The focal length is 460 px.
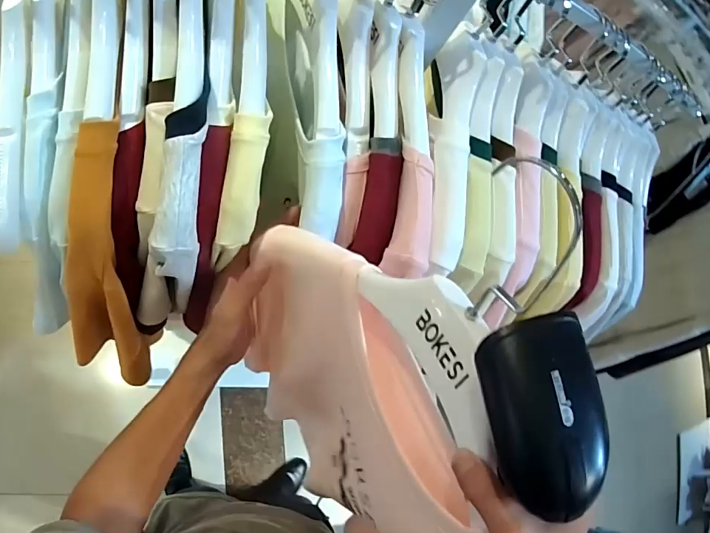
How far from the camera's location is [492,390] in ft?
0.678

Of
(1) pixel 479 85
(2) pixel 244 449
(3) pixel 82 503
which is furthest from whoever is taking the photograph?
(2) pixel 244 449

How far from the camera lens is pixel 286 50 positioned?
445 mm

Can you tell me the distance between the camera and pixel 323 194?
0.379m

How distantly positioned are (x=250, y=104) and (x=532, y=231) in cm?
28.6

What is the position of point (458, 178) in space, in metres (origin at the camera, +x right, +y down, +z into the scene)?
(0.094, -0.080, 0.396)

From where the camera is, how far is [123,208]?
1.081 feet

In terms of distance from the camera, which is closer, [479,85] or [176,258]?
[176,258]

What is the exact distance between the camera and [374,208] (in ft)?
1.286

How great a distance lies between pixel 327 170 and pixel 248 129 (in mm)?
71

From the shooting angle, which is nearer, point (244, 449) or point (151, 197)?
point (151, 197)

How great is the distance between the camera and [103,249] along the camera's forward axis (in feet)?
1.004

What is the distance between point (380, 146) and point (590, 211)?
0.828 ft

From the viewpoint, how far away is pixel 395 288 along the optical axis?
0.932ft

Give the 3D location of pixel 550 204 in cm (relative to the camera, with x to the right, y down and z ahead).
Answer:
(20.5, -7.2, 44.2)

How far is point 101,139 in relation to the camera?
290mm

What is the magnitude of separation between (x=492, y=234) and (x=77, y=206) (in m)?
0.353

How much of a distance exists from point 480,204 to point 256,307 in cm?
23.7

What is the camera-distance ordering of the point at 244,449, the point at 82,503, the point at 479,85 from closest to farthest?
the point at 82,503 → the point at 479,85 → the point at 244,449

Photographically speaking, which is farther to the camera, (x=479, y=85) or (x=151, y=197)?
(x=479, y=85)

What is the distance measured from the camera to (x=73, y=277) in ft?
1.021

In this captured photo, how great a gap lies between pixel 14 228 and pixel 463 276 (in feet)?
1.281

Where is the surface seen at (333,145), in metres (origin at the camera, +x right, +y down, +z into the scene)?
(-0.014, -0.100, 0.370)
